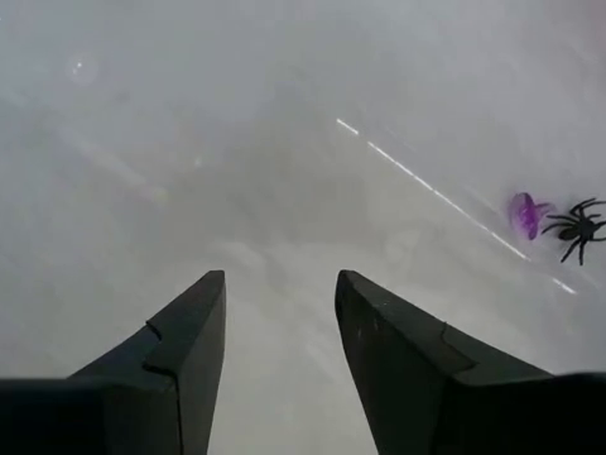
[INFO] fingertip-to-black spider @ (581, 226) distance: 18.5 centimeters
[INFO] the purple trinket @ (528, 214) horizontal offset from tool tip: Right 12.8 centimeters
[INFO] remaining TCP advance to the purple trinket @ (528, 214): 9.9 centimeters
